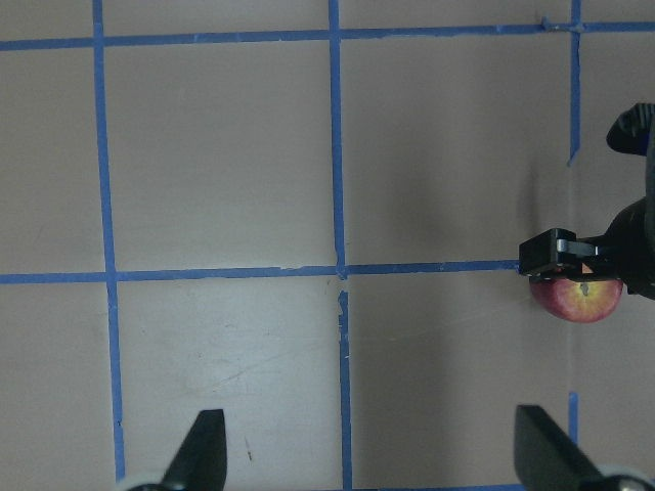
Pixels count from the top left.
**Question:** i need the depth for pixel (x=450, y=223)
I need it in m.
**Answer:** 0.489 metres

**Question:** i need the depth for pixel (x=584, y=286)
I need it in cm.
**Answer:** 42.6 centimetres

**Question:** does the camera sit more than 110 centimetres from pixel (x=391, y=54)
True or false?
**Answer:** false

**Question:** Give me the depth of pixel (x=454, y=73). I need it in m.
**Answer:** 0.481 metres

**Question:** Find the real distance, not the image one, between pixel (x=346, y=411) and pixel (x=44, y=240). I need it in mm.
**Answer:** 361 millimetres

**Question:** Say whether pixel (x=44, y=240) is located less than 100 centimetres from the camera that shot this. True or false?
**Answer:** true

